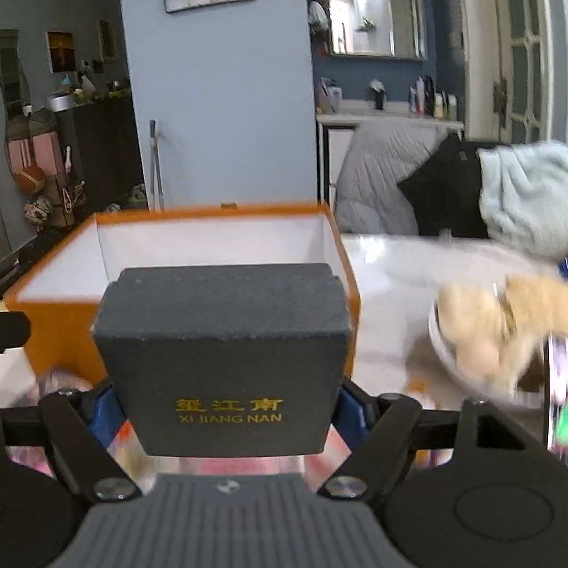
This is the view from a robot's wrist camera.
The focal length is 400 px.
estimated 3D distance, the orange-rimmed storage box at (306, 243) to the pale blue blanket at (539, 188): 46.9 centimetres
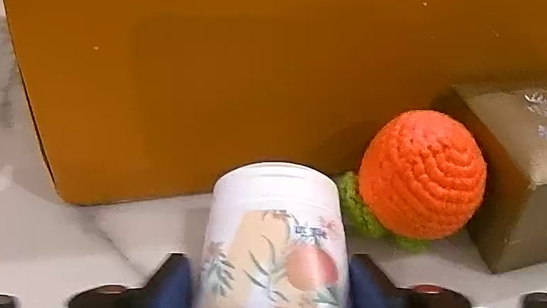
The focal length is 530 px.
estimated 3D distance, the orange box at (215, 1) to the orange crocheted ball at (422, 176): 7.9 centimetres
